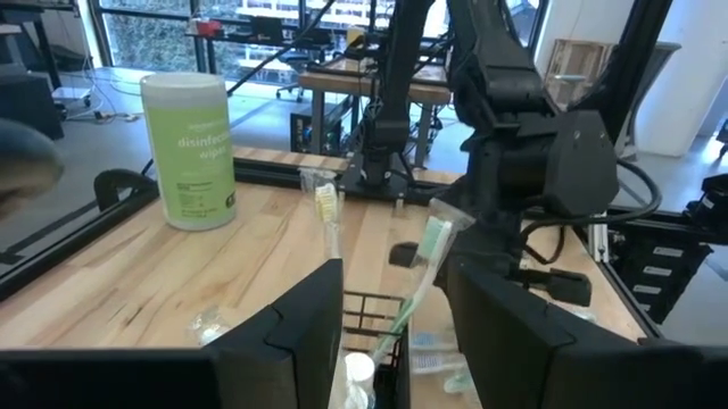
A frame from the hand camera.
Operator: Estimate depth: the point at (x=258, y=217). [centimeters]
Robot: approximately 60.4 centimeters
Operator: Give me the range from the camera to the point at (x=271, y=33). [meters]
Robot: approximately 3.786 meters
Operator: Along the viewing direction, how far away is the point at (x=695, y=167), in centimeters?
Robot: approximately 358.2 centimeters
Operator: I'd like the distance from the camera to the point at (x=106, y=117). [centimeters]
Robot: approximately 366.4 centimeters
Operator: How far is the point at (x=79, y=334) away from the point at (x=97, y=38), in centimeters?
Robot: approximately 535.3 centimeters
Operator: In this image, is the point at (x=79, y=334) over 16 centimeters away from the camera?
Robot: yes
